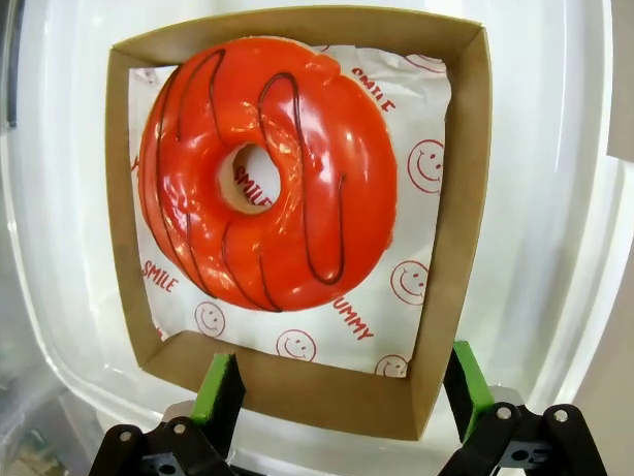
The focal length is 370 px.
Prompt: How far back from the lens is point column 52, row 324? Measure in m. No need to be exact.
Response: Point column 52, row 324 sits about 0.21 meters away.

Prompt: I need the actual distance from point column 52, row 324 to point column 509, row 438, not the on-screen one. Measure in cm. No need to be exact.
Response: Straight line: 27 centimeters.

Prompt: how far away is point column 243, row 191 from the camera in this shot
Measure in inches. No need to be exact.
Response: That's 6 inches.

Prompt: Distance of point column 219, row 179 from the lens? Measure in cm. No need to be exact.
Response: 12 centimeters.

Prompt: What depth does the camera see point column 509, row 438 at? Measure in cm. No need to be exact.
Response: Point column 509, row 438 sits about 8 centimeters away.

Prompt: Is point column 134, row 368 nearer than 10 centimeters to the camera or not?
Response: no

